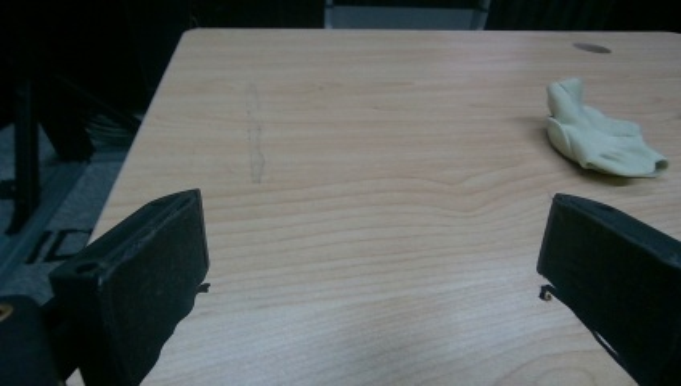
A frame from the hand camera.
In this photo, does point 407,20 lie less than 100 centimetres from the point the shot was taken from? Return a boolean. False
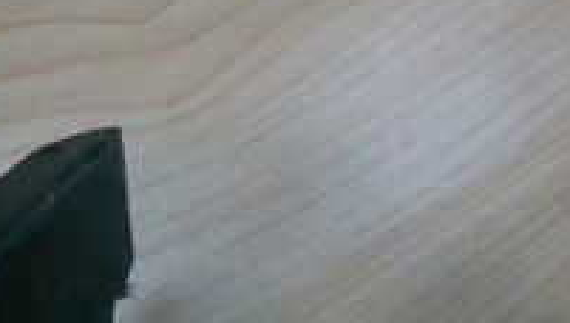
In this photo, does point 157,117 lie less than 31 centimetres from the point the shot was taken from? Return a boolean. True
